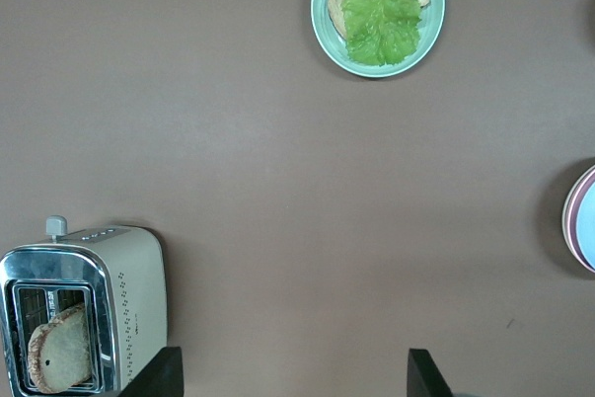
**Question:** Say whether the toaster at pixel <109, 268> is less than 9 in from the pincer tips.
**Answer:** no

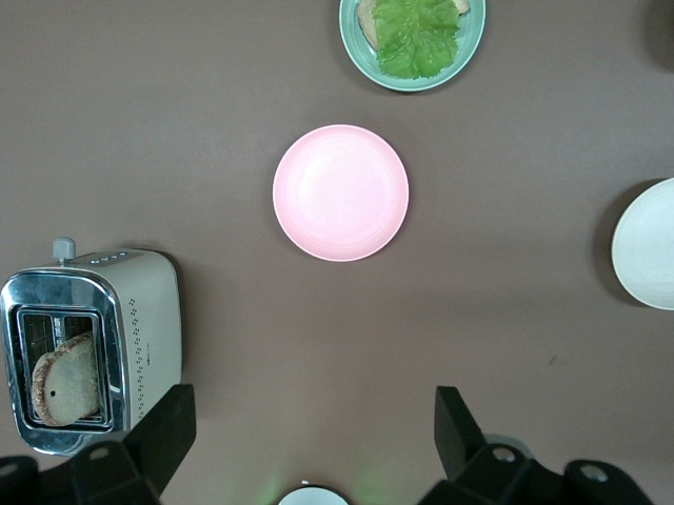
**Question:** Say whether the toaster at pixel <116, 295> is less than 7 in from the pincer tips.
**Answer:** no

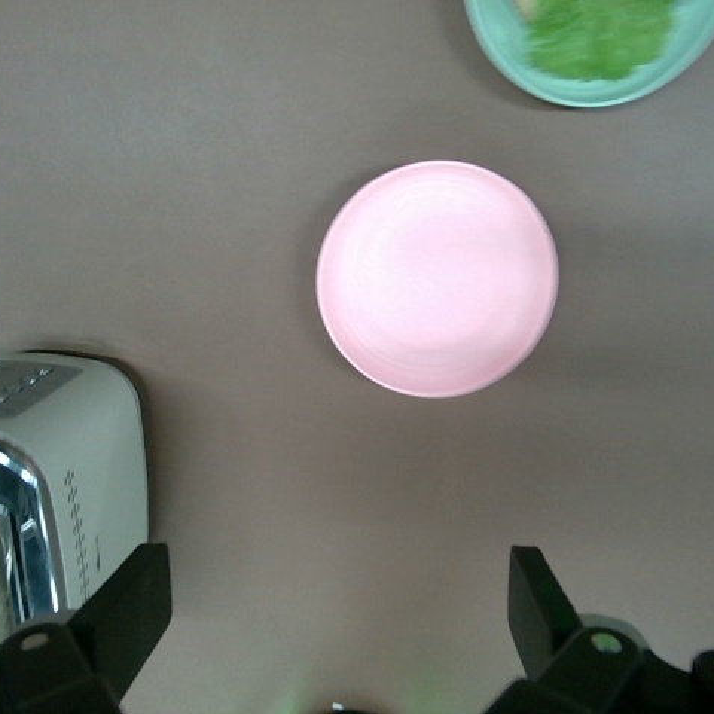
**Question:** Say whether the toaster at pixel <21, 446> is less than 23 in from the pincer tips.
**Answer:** yes

